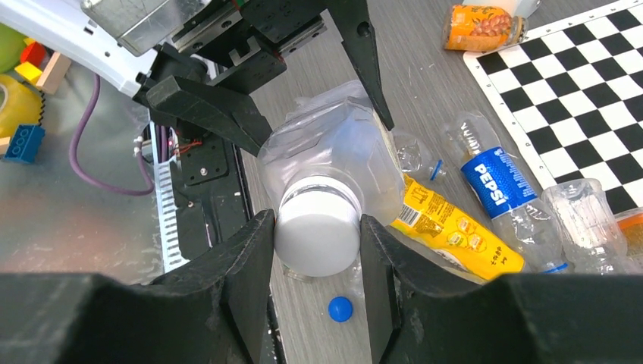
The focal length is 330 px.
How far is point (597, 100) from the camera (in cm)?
47.4
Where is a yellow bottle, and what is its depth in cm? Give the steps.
Position in the image: (431, 221)
Edge pixels: (443, 256), (468, 215)
Apparent span = √((468 − 443)² + (256 − 215)²) = 48 px
Physical span ≈ 5.7 cm
Distance = focal length × physical span ÷ apparent span = 330 × 5.7 ÷ 48 = 39.2 cm
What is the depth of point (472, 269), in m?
0.38
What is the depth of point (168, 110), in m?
0.18
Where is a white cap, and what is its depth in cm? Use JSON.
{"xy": [318, 218], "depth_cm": 13.8}
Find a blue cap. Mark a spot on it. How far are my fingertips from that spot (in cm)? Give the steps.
Where the fingertips would meet: at (316, 220), depth ≈ 14.9 cm
Blue cap: at (340, 306), depth ≈ 40.3 cm
Ahead = object depth − fingertip depth = 40.3 − 14.9 = 25.4 cm
Right of the fingertips ≈ 2.5 cm
Down from the fingertips ≈ 13.6 cm
Straight-line distance = √(ahead² + right² + down²) = √(25.4² + 2.5² + 13.6²) = 28.9 cm
